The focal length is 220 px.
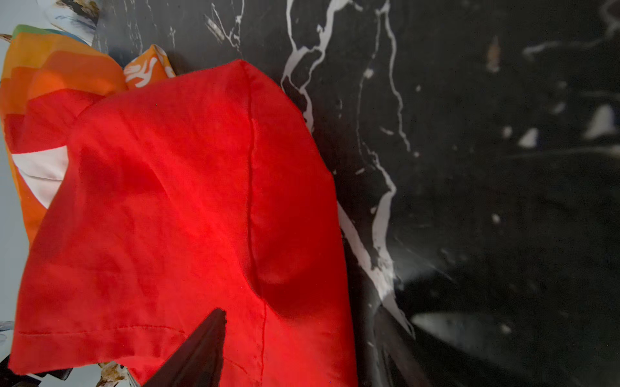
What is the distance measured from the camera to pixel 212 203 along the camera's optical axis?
0.100 metres

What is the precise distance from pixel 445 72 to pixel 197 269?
0.151 metres

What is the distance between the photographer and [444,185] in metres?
0.073

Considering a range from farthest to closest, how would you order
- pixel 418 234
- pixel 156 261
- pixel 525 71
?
pixel 156 261 → pixel 418 234 → pixel 525 71

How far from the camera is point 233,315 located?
0.419 feet

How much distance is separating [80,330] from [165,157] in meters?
0.154

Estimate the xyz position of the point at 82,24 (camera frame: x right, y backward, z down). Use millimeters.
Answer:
(-376, -372, -275)

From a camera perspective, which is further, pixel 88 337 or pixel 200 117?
pixel 88 337

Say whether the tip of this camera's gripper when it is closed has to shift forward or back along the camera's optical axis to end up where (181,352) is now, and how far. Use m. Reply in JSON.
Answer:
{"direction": "back", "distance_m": 0.020}

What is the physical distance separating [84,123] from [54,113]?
2.22 inches

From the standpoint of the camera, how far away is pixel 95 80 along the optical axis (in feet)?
0.512

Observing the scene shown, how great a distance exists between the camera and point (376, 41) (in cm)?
8.1

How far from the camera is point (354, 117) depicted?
0.090m

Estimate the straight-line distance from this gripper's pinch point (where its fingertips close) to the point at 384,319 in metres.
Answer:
0.034

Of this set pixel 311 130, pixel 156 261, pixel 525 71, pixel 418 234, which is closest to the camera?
pixel 525 71

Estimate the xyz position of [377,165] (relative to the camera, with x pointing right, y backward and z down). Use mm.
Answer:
(30, -86, -11)

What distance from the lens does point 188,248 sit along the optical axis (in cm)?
13.7

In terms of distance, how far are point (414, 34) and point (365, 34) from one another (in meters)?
0.019

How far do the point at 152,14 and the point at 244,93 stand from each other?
0.197 m

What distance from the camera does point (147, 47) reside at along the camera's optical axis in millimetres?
217

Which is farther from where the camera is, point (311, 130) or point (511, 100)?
point (311, 130)

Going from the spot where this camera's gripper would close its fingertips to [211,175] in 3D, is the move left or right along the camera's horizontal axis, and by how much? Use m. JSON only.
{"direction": "left", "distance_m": 0.041}

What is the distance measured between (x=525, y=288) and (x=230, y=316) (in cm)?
13.3

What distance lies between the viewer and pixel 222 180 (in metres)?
0.097

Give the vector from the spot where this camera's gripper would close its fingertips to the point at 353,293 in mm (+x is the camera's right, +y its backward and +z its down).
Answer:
(24, -6, -8)

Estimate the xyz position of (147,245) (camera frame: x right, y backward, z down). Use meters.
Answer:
(-0.103, -0.146, 0.031)

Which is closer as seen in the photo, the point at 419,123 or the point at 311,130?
the point at 419,123
